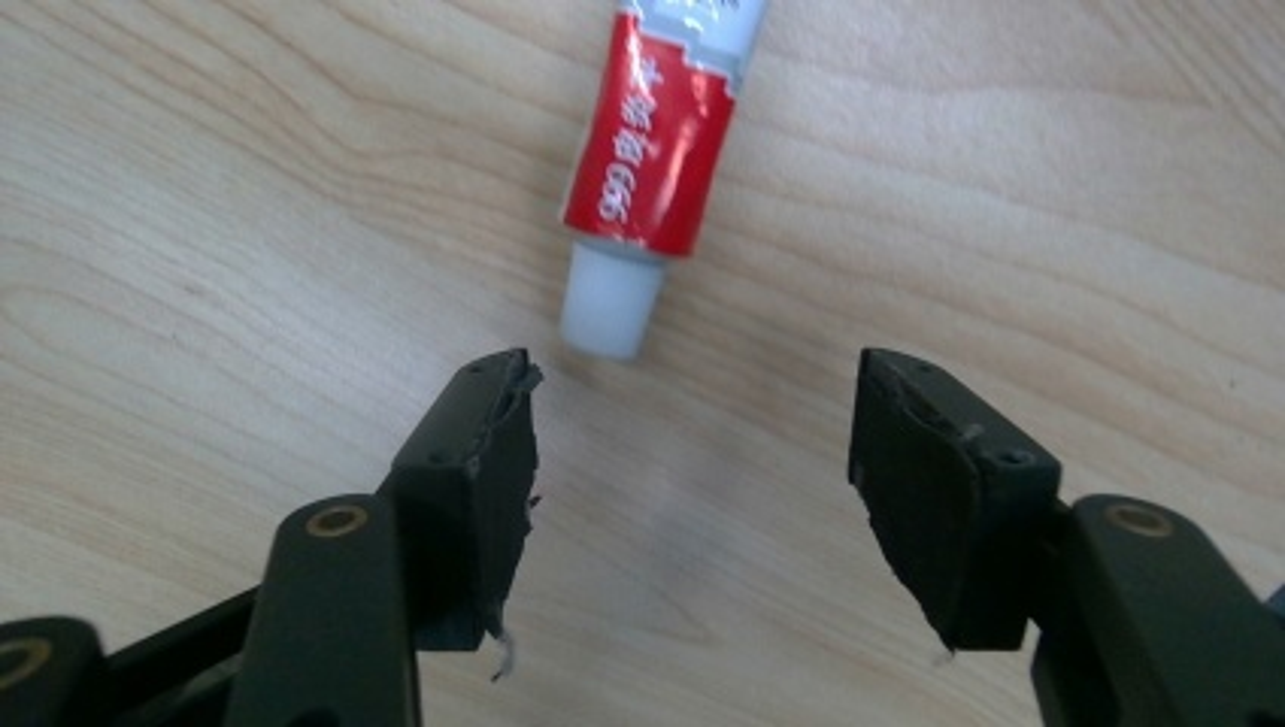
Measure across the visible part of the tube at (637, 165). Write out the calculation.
True size: about 1.9 cm
Edges: (584, 149), (711, 188)
Size in pixels = sqrt((711 - 584)^2 + (188 - 149)^2) = 133 px
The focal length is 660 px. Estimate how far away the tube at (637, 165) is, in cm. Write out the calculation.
Depth = focal length * true size / size in pixels = 660 * 1.9 / 133 = 9.4 cm
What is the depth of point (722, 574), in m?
0.141
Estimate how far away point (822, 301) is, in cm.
12.1
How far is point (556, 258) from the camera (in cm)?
11.7
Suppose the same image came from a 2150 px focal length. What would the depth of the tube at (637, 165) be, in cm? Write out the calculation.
Depth = focal length * true size / size in pixels = 2150 * 1.9 / 133 = 30.7 cm
